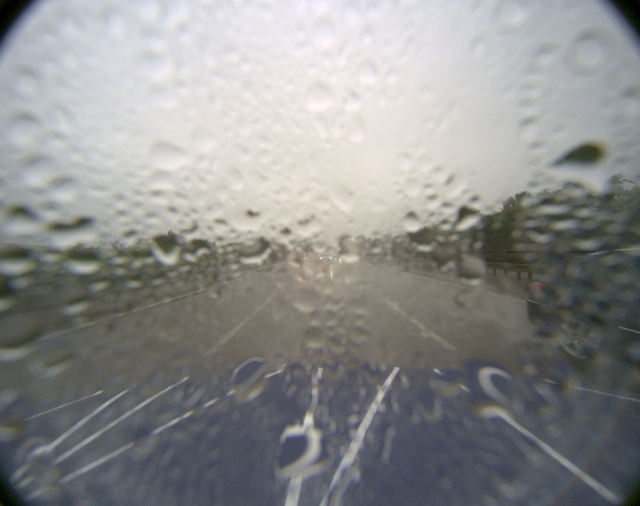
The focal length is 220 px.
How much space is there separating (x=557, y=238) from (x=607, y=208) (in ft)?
20.1

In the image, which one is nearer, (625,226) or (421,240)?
(625,226)

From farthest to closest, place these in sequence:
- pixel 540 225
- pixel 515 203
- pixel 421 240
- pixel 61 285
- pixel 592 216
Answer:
pixel 421 240 > pixel 515 203 > pixel 540 225 > pixel 592 216 > pixel 61 285

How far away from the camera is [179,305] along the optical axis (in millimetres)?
7915

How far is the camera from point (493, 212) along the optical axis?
43851 mm

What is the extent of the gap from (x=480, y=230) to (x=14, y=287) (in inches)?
2081

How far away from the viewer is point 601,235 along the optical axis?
893 inches

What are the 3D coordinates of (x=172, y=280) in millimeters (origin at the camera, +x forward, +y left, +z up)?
(14183, 9409, -1577)

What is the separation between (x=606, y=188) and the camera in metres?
27.0

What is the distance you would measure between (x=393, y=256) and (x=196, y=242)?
87.6 feet

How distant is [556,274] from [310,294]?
709 centimetres

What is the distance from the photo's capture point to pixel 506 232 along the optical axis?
34673mm

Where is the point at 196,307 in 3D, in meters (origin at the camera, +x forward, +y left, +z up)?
(7.50, 4.16, -1.73)

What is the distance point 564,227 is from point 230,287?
37672 mm

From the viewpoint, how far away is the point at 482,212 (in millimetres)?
46025

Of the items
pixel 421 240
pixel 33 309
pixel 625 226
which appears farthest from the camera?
pixel 421 240

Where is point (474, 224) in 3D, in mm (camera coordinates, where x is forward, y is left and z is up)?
(46379, -31647, 6283)

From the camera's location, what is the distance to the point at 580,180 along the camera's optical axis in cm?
2907

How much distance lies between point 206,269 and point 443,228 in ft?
194

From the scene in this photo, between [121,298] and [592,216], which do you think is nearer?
[121,298]

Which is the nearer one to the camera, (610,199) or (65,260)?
(65,260)

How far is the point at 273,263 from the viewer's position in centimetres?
3982

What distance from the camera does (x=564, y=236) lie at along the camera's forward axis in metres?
26.2
